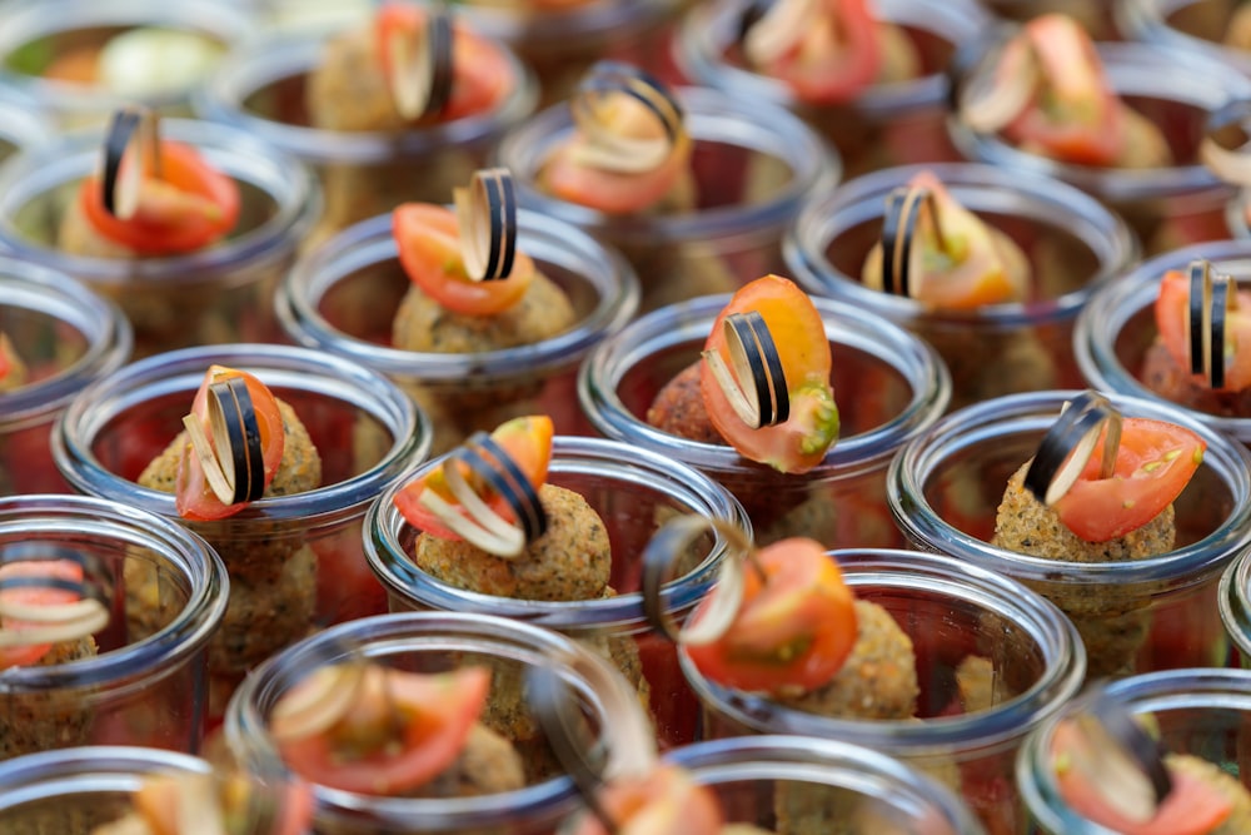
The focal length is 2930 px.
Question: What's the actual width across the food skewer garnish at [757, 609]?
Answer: 2.4 cm

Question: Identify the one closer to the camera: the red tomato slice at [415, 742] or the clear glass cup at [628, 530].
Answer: The red tomato slice

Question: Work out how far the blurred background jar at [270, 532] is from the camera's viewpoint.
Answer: 50.1 cm

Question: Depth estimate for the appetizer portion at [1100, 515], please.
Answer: 47.8 cm

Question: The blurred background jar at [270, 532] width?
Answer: 6.3 cm

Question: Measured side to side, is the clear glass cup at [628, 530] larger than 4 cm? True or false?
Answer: True

